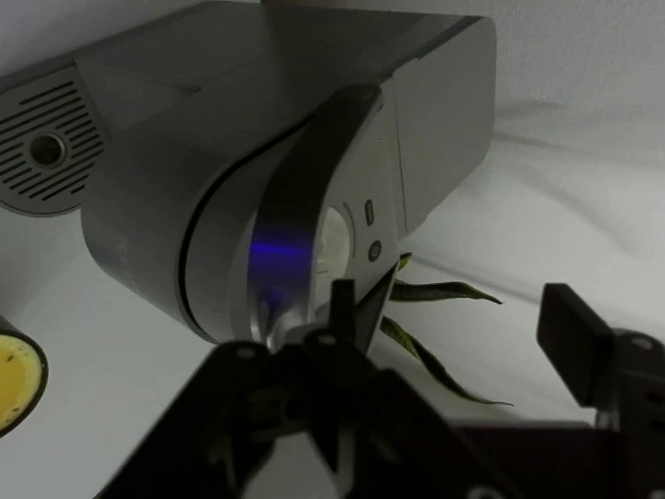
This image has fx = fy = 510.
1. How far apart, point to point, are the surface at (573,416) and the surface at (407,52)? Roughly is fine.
31 inches
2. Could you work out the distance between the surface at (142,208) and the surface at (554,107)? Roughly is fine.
19 inches
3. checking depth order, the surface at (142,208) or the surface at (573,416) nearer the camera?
the surface at (142,208)
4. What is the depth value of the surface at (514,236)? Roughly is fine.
28 inches
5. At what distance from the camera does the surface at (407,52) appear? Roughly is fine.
12 inches
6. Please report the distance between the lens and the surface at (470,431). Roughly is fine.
4 inches
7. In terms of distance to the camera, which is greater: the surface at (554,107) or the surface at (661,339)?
the surface at (661,339)
